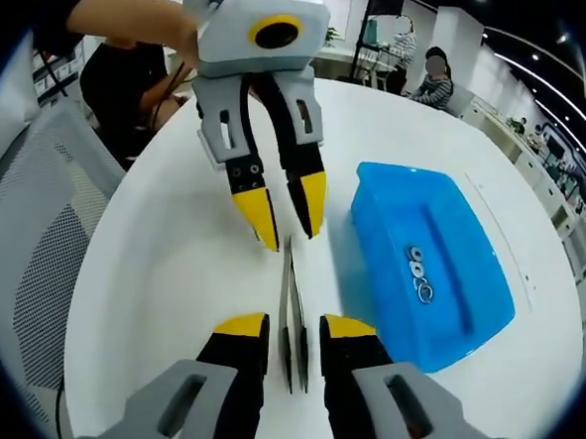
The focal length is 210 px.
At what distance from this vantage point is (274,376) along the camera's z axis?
10.8 cm

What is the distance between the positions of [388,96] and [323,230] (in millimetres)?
601

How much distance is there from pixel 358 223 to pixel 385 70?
2222 millimetres

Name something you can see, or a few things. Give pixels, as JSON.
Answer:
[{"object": "mesh chair", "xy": [28, 248]}]

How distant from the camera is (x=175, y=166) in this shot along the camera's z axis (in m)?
0.23

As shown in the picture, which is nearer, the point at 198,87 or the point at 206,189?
the point at 198,87

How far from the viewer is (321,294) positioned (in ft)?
0.49

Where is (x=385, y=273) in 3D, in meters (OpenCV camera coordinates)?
(0.064, 0.038, 0.133)

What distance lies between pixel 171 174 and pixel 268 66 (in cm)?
17.7

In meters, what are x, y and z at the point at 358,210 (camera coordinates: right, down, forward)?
(0.058, -0.008, 0.180)

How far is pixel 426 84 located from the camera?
1313 millimetres

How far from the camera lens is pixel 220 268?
15.5cm

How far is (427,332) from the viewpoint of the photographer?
12.6 centimetres

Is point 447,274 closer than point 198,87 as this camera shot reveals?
No

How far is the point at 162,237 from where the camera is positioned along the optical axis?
0.542 feet

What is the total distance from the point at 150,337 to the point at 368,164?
226 millimetres

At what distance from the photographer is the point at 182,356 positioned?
0.11 m

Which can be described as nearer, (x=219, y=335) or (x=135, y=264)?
(x=219, y=335)
